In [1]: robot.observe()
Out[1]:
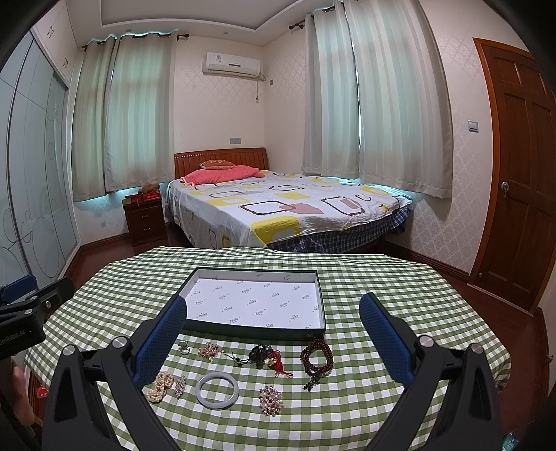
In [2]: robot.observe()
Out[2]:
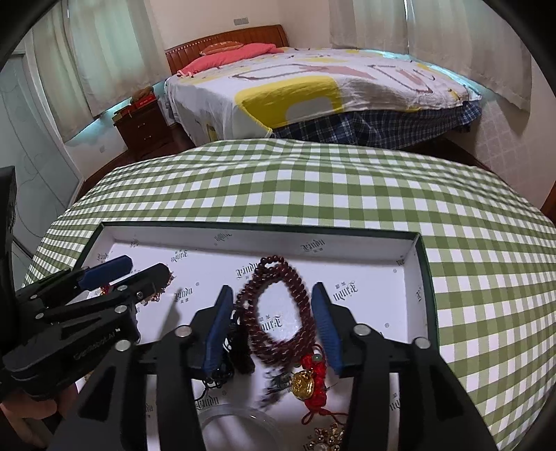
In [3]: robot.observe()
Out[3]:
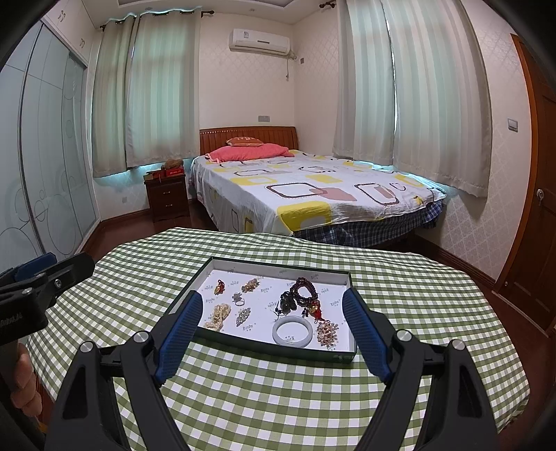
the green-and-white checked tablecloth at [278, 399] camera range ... 0.24 m
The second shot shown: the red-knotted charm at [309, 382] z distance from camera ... 0.10 m
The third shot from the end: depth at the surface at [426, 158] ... 1.24 m
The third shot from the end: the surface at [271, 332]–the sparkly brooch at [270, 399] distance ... 0.13 m
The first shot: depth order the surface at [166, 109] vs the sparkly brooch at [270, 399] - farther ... the surface at [166, 109]
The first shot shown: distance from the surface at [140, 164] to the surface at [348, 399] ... 2.76 m
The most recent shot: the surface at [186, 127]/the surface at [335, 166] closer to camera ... the surface at [335, 166]
